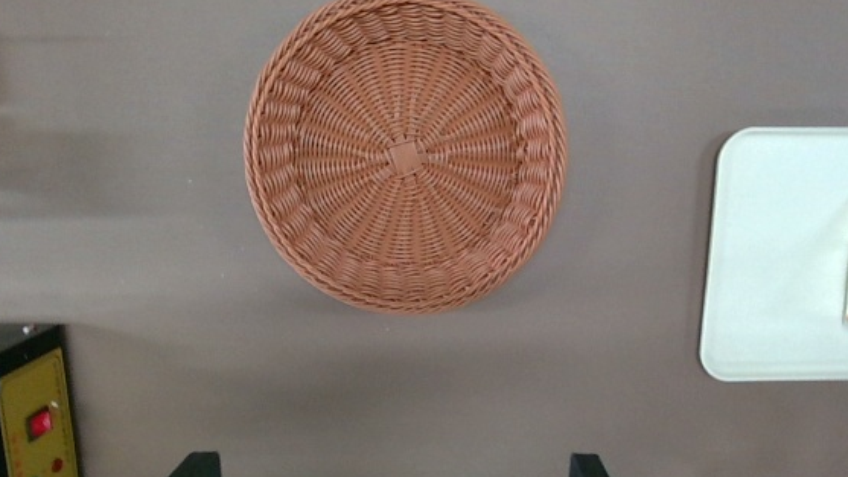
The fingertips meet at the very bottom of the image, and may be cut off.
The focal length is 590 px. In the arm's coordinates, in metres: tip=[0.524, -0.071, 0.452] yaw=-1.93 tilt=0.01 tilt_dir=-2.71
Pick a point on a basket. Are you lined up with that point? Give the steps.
Basket: pixel (405, 150)
Where the gripper would land: (426, 250)
Gap right in the picture ~ -0.019 m
Gap up in the picture ~ 0.099 m
Picture right, in the arm's axes = (cos(yaw), sin(yaw)) = (cos(-1.93), sin(-1.93)) = (-0.352, -0.936)
Picture up, in the arm's axes = (-sin(yaw), cos(yaw)) = (0.936, -0.352)
Move = gap right * picture right + gap up * picture up = -0.019 * (-0.352, -0.936) + 0.099 * (0.936, -0.352) = (0.099, -0.017) m
New position = tip + move = (0.524, -0.071) + (0.099, -0.017) = (0.623, -0.088) m
Length of the move = sqrt(0.099**2 + (-0.017)**2) = 0.100 m
Lined up (within 0.02 m)? 0.100 >= 0.02, so no
